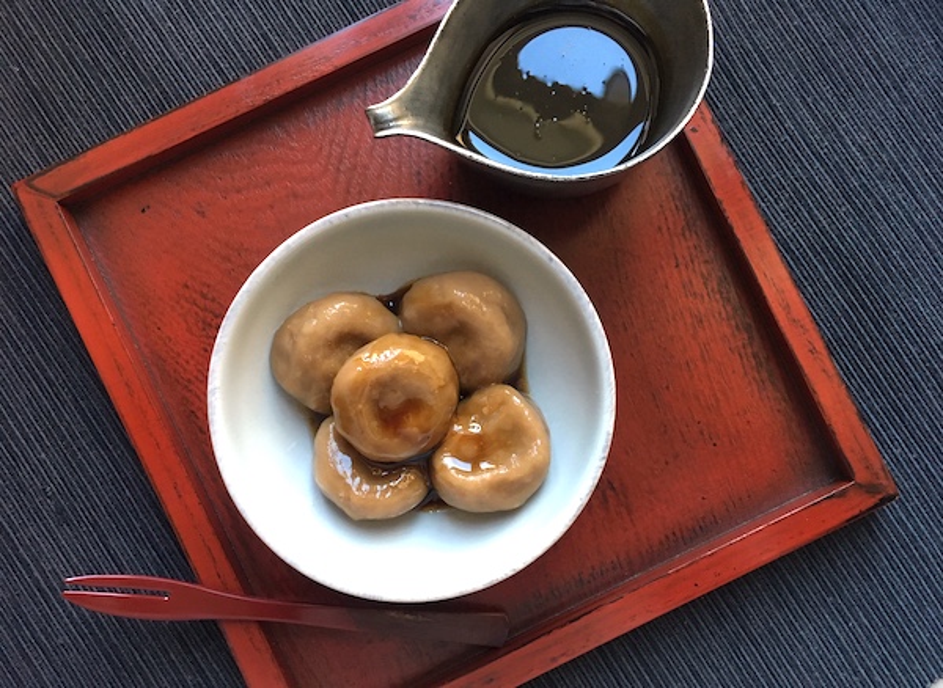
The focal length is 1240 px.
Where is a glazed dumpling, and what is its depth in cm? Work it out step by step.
Location: (469, 324)
Endpoints: (415, 281), (519, 365)
Span in pixels = √((519 − 415)² + (365 − 281)²) = 134 px
Physical span ≈ 4.0 cm
Distance from the camera = focal length × physical span ÷ span in pixels = 1240 × 4.0 ÷ 134 = 37.0 cm
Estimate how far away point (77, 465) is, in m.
0.435
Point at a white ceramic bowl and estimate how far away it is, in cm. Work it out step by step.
Location: (286, 432)
Endpoints: (274, 548), (547, 250)
Span in pixels = √((547 − 274)² + (548 − 250)²) = 404 px
Physical span ≈ 12.1 cm
Distance from the camera = focal length × physical span ÷ span in pixels = 1240 × 12.1 ÷ 404 = 37.1 cm
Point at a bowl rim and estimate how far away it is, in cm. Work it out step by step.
Location: (415, 208)
Endpoints: (217, 333), (613, 412)
Span in pixels = √((613 − 217)² + (412 − 333)²) = 404 px
Physical span ≈ 11.8 cm
Distance from the camera = focal length × physical span ÷ span in pixels = 1240 × 11.8 ÷ 404 = 36.2 cm
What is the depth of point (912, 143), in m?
0.437
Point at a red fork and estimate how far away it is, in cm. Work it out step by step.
Location: (274, 610)
Endpoints: (63, 591), (506, 632)
Span in pixels = √((506 − 63)² + (632 − 591)²) = 445 px
Physical span ≈ 13.9 cm
Distance from the camera = focal length × physical span ÷ span in pixels = 1240 × 13.9 ÷ 445 = 38.7 cm
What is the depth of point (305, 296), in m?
0.378
